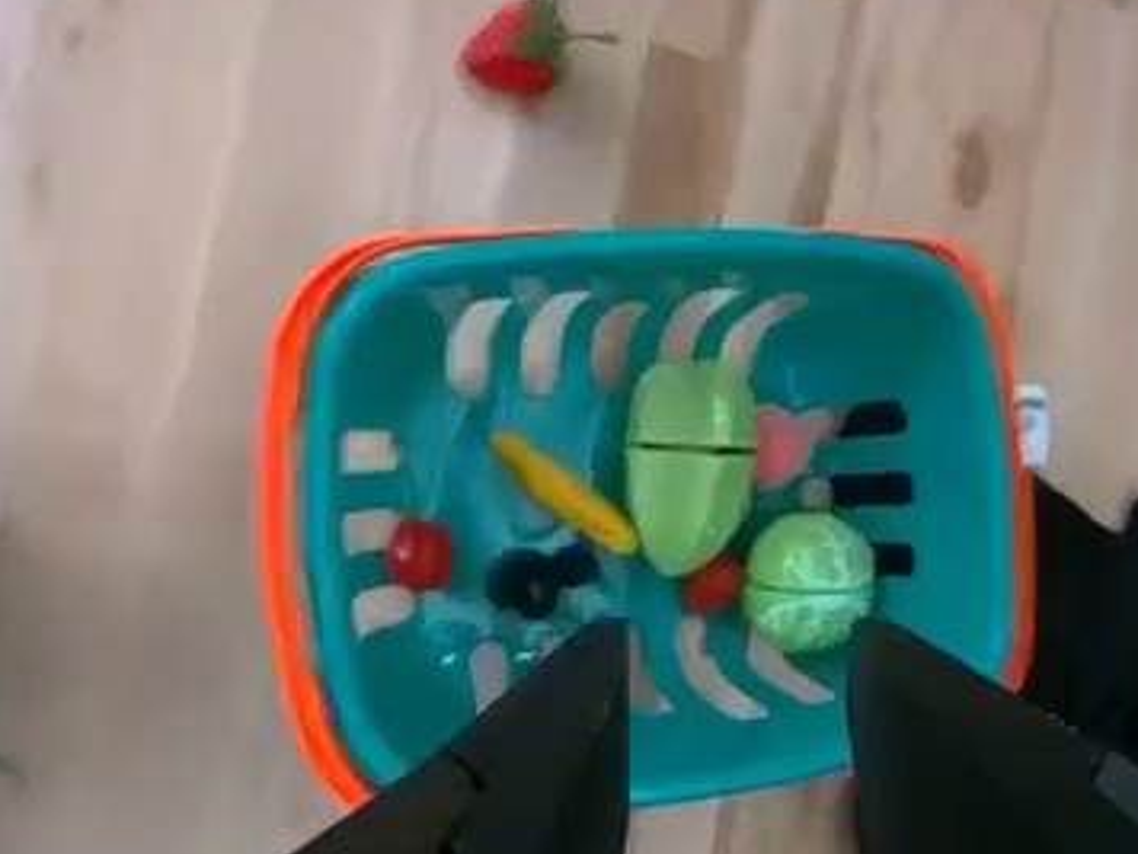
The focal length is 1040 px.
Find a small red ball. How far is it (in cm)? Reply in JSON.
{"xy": [417, 548], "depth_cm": 35.4}
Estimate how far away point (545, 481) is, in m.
0.374
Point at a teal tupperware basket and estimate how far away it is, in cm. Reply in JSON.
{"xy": [458, 337], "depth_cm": 37.2}
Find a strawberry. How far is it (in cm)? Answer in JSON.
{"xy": [516, 49], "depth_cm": 35.6}
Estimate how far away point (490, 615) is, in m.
0.377
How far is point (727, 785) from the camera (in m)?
0.299
